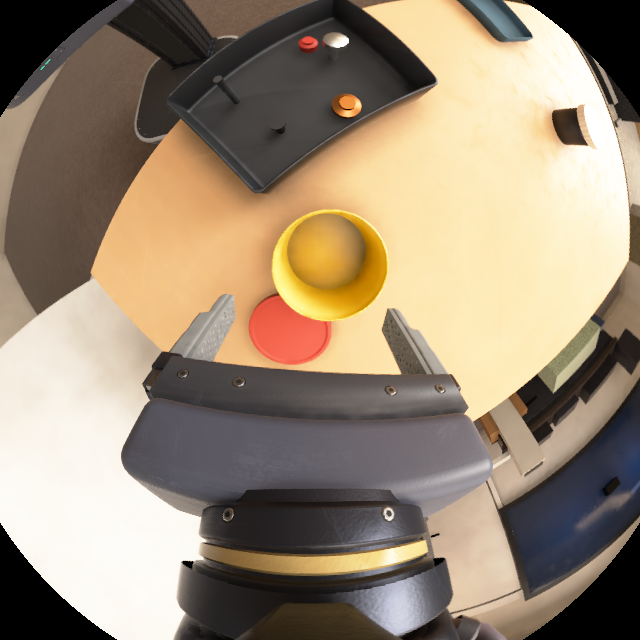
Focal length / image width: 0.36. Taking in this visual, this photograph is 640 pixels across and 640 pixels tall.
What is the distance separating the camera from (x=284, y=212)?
22.6 cm

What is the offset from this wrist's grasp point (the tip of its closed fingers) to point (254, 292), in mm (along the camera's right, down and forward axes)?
(-74, -29, 107)

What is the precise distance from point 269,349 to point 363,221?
207mm

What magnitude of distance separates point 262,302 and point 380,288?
141mm

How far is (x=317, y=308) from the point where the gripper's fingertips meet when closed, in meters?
0.067

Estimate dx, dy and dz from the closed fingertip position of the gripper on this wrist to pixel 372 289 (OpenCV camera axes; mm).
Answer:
(58, -24, 52)

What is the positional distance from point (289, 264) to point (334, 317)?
0.279ft

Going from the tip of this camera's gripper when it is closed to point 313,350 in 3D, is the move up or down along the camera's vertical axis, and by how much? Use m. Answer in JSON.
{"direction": "down", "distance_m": 0.047}

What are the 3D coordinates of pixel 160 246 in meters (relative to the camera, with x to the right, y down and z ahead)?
(-0.204, -0.094, 0.233)

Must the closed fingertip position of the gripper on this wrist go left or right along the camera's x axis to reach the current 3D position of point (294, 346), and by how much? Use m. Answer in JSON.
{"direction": "left", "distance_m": 0.027}

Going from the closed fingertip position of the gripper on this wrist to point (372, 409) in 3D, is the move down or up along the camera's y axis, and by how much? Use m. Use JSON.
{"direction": "down", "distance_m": 0.033}

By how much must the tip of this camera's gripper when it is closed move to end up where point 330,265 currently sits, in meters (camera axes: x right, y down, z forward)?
(0.019, -0.057, 0.092)

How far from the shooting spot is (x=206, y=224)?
0.226 m

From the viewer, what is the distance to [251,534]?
0.088 feet

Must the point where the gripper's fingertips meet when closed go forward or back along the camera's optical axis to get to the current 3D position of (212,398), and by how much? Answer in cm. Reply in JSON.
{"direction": "back", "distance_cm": 10.3}

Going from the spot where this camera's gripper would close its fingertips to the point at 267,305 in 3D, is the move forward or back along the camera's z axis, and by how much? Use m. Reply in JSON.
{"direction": "forward", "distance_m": 0.109}

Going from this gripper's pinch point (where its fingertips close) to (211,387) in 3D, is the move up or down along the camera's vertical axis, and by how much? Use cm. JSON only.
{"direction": "down", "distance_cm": 2.6}

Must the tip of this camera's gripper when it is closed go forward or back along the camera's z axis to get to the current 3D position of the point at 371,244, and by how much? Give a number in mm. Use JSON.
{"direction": "forward", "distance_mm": 55}

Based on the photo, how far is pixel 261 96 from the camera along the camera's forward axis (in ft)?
0.502

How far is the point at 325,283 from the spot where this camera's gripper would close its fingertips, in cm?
11.0
